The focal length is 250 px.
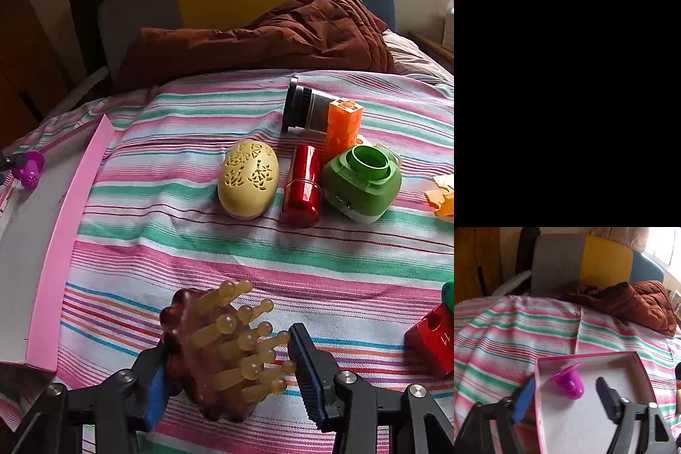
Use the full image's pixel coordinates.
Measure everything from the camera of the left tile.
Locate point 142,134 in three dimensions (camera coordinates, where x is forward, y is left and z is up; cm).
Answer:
(27.6, 10.2, 11.3)

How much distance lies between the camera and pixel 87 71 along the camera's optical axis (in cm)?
91.8

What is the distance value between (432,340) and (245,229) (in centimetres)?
14.0

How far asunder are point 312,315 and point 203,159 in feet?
0.535

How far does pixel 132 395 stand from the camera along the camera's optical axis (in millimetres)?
61

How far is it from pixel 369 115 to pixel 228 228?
22.6 cm

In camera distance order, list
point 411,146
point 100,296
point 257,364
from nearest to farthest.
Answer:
point 257,364
point 100,296
point 411,146

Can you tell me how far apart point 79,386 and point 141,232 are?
0.394ft

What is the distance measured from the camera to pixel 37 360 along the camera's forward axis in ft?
0.367

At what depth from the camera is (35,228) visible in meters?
0.228

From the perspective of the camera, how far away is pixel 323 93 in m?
0.197

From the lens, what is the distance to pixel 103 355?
0.424 feet

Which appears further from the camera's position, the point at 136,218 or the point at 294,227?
the point at 136,218

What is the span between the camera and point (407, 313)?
11.7cm

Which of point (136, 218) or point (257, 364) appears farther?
point (136, 218)

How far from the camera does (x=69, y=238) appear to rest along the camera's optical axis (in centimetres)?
18.7

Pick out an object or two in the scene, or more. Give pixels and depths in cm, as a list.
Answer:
- cup (29, 169): 28.0 cm
- red cylinder (302, 185): 16.1 cm
- black-capped jar (304, 104): 19.6 cm
- orange block (343, 128): 16.5 cm
- red block (442, 343): 8.8 cm
- tray (49, 262): 15.3 cm

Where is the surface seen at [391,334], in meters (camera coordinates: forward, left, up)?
(0.112, -0.096, -0.059)
